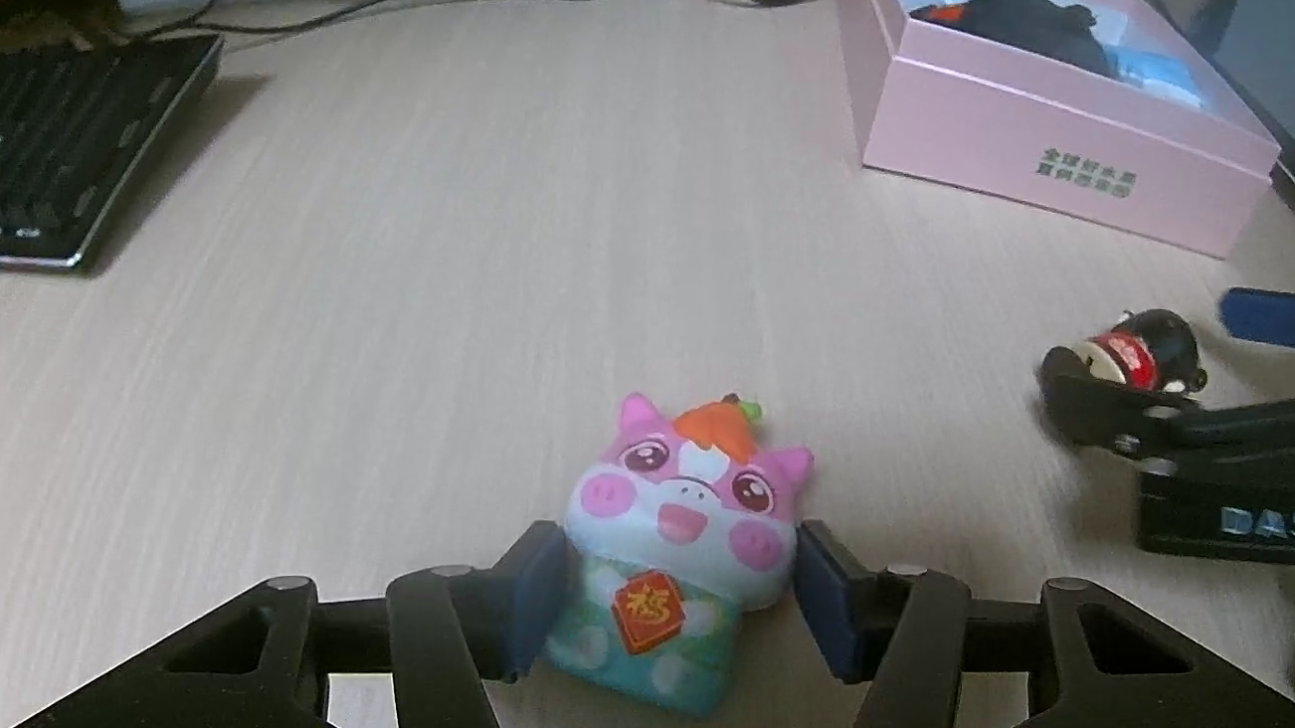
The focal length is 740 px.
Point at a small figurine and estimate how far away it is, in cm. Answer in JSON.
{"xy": [680, 519], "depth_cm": 13.1}
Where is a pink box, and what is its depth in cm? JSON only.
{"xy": [946, 106], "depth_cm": 26.7}
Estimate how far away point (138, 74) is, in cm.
24.1
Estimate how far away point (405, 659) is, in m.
0.08
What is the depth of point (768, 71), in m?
0.35
